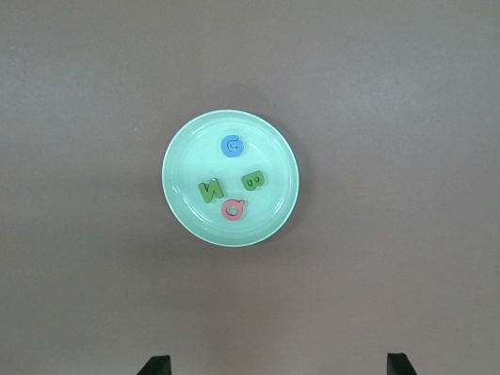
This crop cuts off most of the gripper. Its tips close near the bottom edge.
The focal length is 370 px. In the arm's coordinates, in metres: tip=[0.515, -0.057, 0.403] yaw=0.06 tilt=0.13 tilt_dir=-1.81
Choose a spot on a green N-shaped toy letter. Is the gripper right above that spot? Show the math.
Green N-shaped toy letter: pixel (210, 188)
Where the gripper would land: (303, 202)
Offset right in the image: about -0.139 m
Offset up in the image: about 0.025 m
Image right, in the arm's axes = (cos(yaw), sin(yaw)) = (cos(0.06), sin(0.06)) = (0.998, 0.060)
Image up, in the arm's axes = (-sin(yaw), cos(yaw)) = (-0.060, 0.998)
Move = offset right * image right + offset up * image up = -0.139 * (0.998, 0.060) + 0.025 * (-0.060, 0.998) = (-0.140, 0.017) m
Goal = tip + move = (0.515, -0.057) + (-0.140, 0.017) = (0.375, -0.040) m
Distance to move = sqrt((-0.140)^2 + 0.017^2) = 0.141 m
Lined up (within 0.02 m)? 0.141 >= 0.02, so no
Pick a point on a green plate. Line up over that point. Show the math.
Green plate: pixel (231, 173)
Where the gripper would land: (303, 202)
Offset right in the image: about -0.107 m
Offset up in the image: about 0.047 m
Image right, in the arm's axes = (cos(yaw), sin(yaw)) = (cos(0.06), sin(0.06)) = (0.998, 0.060)
Image up, in the arm's axes = (-sin(yaw), cos(yaw)) = (-0.060, 0.998)
Move = offset right * image right + offset up * image up = -0.107 * (0.998, 0.060) + 0.047 * (-0.060, 0.998) = (-0.110, 0.040) m
Goal = tip + move = (0.515, -0.057) + (-0.110, 0.040) = (0.405, -0.017) m
Distance to move = sqrt((-0.110)^2 + 0.040^2) = 0.117 m
Already lined up (within 0.02 m)? 0.117 >= 0.02, so no
